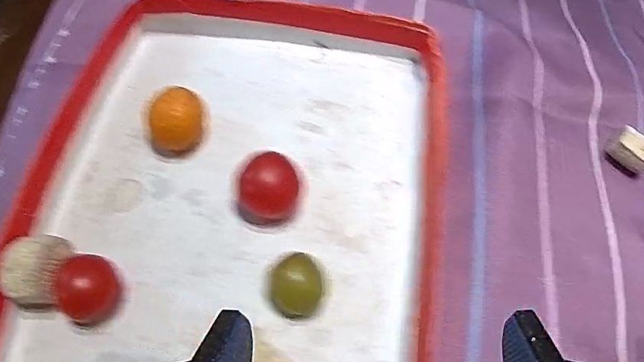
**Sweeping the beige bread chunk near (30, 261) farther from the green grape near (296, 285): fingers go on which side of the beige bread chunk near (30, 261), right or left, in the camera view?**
Right.

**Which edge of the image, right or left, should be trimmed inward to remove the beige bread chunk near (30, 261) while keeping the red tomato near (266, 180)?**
Left.

